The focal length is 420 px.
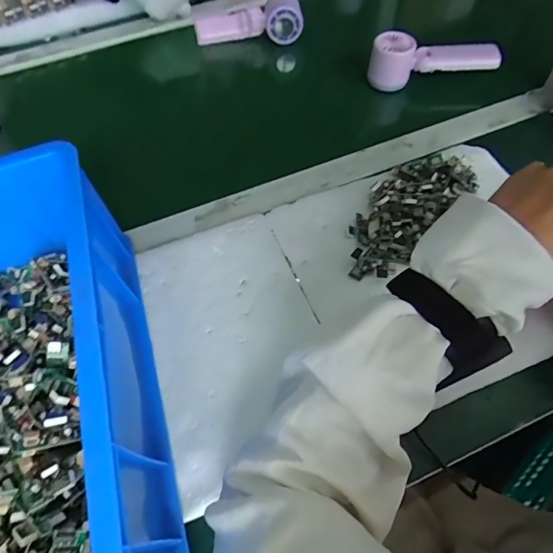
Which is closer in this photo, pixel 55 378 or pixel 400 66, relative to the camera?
pixel 55 378

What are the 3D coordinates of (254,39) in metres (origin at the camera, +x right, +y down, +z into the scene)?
(-0.035, -0.371, 0.650)

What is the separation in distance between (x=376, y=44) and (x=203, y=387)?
0.488m

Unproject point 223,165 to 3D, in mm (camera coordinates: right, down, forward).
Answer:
(-114, -238, 898)

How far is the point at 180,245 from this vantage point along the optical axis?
0.435 metres

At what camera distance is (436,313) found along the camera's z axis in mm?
288

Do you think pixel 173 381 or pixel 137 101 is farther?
pixel 137 101

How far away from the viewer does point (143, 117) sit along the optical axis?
0.910 m

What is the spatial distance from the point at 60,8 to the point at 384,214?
0.625m

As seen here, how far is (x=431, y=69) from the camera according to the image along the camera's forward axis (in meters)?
0.558

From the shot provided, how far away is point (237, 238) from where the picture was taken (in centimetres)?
43.2

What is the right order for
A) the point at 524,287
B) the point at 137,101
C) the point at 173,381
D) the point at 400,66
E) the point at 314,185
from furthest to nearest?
the point at 137,101
the point at 400,66
the point at 314,185
the point at 173,381
the point at 524,287

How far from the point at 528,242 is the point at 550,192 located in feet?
0.141

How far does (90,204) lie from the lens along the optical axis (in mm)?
340

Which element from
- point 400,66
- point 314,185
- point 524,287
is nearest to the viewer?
point 524,287

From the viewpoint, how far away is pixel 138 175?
104.4 centimetres

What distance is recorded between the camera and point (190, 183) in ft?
3.242

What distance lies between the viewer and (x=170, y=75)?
0.739 m

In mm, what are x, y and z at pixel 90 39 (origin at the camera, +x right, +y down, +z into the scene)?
(-301, -385, 675)

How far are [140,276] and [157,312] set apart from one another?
0.048 meters

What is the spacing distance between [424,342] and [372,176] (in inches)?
11.17

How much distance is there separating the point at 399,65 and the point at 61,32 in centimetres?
53.3
